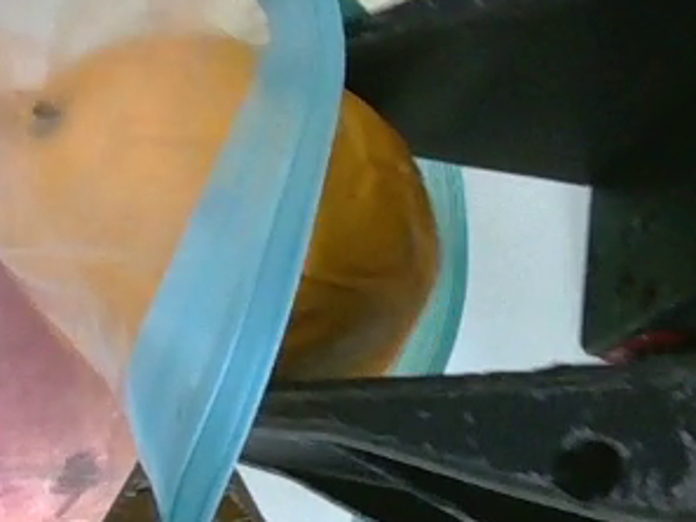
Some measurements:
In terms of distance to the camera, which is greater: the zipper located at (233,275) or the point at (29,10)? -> point at (29,10)
